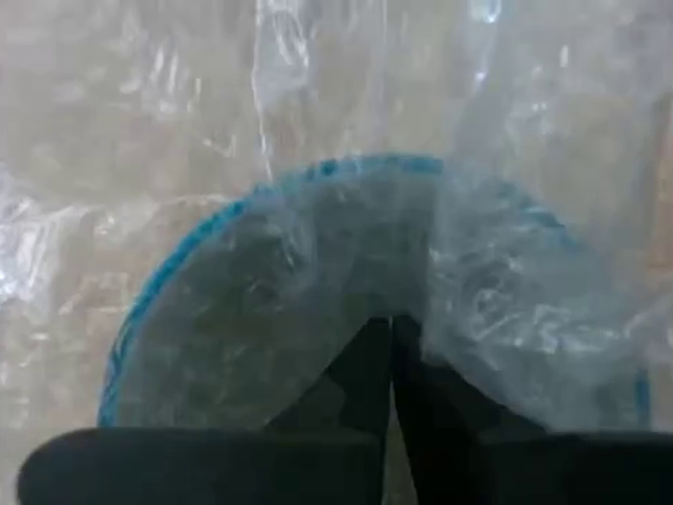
(1) Estimate how far from the lens the point at 342,459 is.
Solution: 1.4 inches.
(2) distance from camera to the point at 274,473?
Solution: 1.4 inches.
(3) How much distance separates the camera from the point at 355,369?
Solution: 2.9 inches.
(4) Estimate depth: the point at 428,429.
Solution: 3.0 inches.
